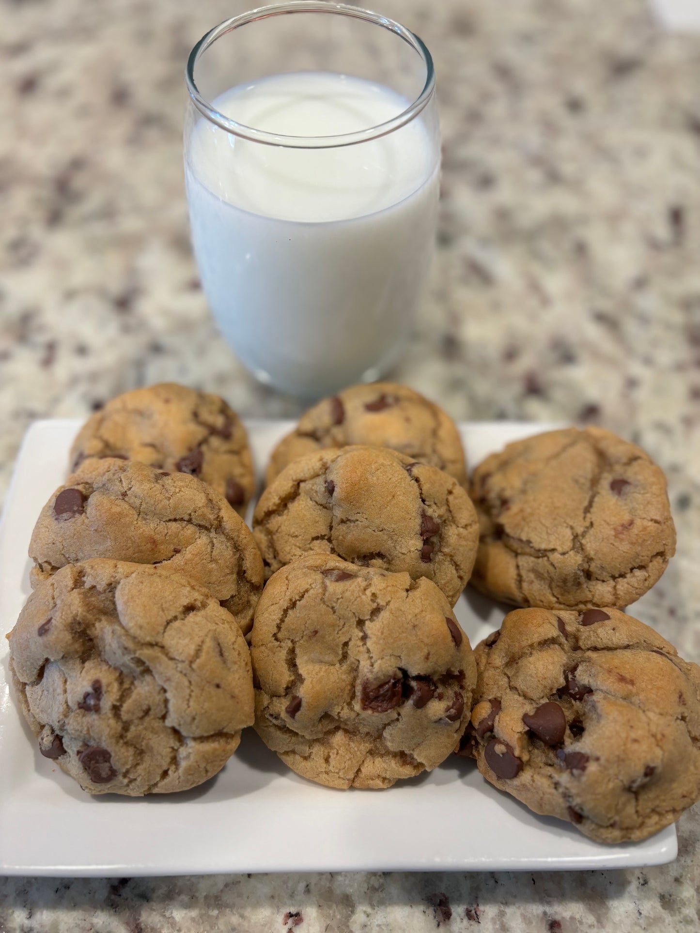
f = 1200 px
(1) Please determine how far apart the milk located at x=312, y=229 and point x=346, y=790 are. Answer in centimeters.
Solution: Around 17.3 cm.
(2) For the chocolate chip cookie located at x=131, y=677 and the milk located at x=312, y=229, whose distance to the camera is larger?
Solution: Probably the milk.
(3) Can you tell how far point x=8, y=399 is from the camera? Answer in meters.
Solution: Maybe 0.484 m.
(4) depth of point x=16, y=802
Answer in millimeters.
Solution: Roughly 338 mm from the viewpoint.
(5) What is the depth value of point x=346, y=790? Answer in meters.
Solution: Depth: 0.348 m.
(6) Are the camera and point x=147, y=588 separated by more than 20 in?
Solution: No
